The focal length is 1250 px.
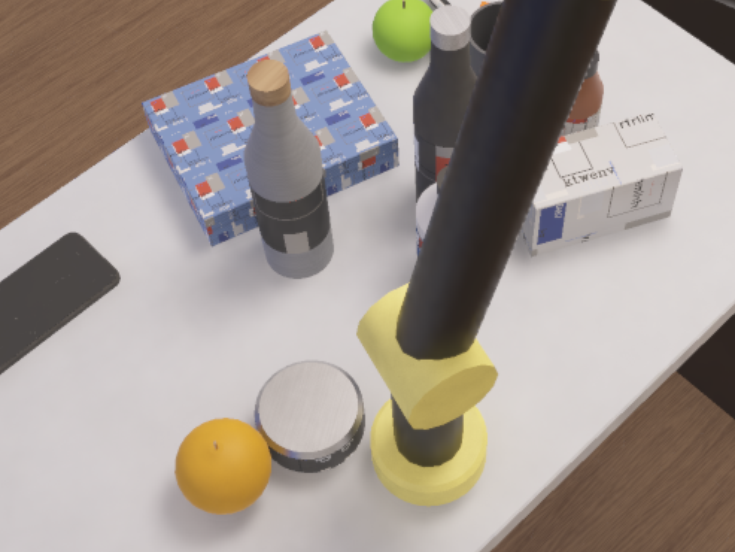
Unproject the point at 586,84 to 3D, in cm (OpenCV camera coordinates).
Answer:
(18.2, -16.0, 102.9)

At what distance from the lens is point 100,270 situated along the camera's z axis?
1.09 meters

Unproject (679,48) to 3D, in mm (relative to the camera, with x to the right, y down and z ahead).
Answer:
(303, -222, 1198)

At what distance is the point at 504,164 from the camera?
0.67 meters

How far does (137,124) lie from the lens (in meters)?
2.17

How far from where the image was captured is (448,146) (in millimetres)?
1004

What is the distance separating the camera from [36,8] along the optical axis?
7.619 ft

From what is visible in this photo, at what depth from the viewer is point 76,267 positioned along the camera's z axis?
1.09 metres

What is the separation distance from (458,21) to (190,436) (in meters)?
0.37

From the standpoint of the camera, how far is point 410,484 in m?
0.94

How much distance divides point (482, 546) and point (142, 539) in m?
0.26

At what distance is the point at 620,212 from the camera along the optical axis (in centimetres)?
106.3

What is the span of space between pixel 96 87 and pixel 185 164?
1.18m

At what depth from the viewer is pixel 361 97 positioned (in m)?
1.13

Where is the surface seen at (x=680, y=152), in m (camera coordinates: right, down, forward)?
(0.288, -0.113, 1.132)
